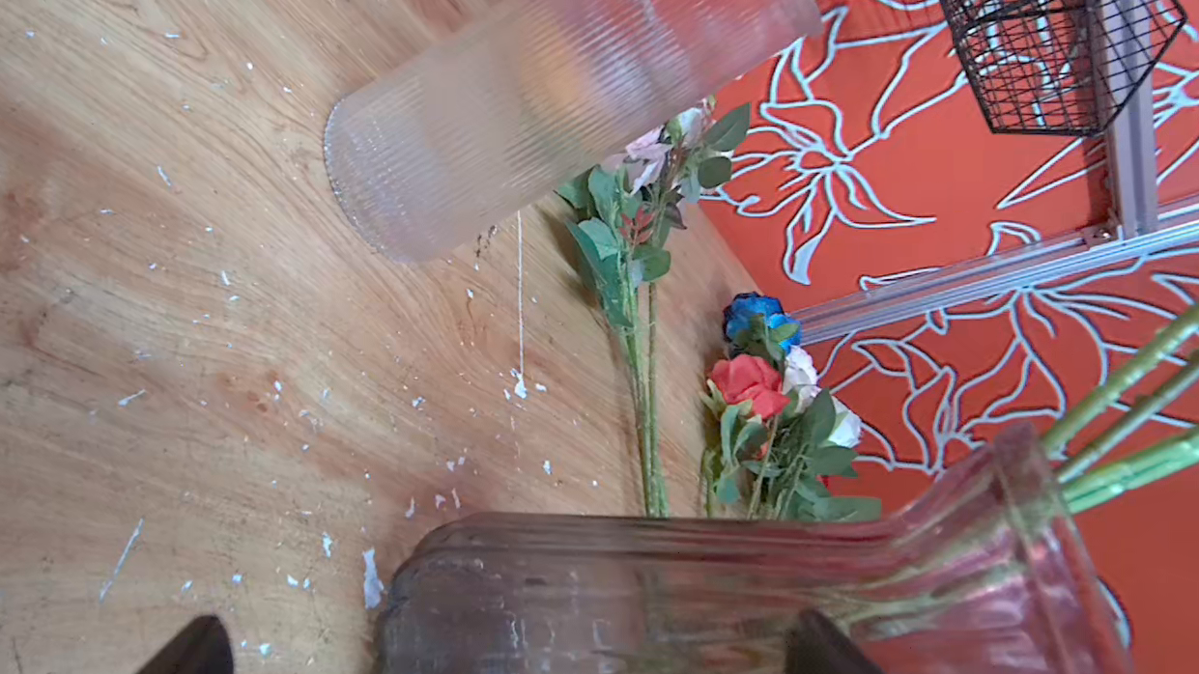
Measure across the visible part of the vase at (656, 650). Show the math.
Actual size ≈ 20.7 cm
Endpoints: (377, 650), (1125, 650)
Apparent size = 1125 - 377 = 748 px
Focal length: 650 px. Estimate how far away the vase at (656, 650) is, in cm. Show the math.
Depth = focal length · actual size / apparent size = 650 · 20.7 / 748 = 18.0 cm
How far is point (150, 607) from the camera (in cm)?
18.8
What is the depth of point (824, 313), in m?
0.916
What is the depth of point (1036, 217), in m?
0.764
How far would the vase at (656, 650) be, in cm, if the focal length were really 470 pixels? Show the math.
Depth = focal length · actual size / apparent size = 470 · 20.7 / 748 = 13.0 cm
